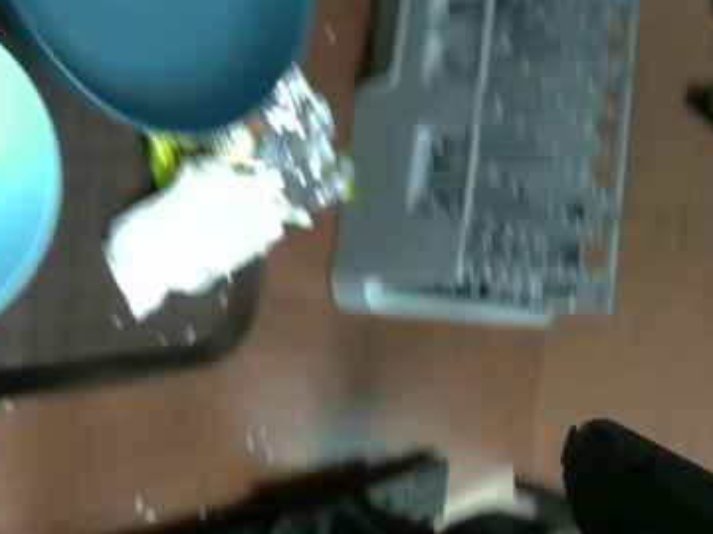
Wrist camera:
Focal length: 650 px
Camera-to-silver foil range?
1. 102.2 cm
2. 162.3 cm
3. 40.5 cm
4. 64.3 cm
3
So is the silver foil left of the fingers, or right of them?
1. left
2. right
2
